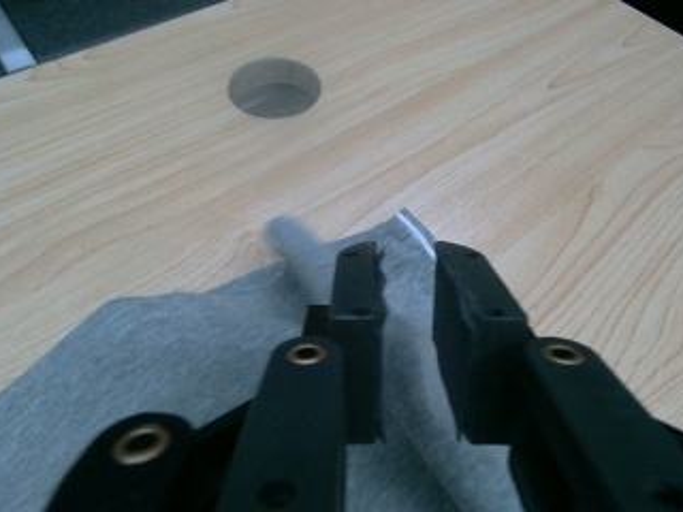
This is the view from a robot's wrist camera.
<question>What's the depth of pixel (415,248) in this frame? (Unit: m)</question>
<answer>The depth is 0.185 meters.</answer>
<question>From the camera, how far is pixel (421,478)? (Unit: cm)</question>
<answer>Maybe 13.2 centimeters.</answer>
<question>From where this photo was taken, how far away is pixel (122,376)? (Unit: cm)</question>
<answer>16.3 centimeters or so.</answer>
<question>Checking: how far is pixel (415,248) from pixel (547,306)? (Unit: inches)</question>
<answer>I get 2.4 inches.</answer>
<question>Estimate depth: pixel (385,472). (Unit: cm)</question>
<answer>13.4 centimeters.</answer>
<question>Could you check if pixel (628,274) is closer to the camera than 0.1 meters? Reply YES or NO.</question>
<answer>NO</answer>
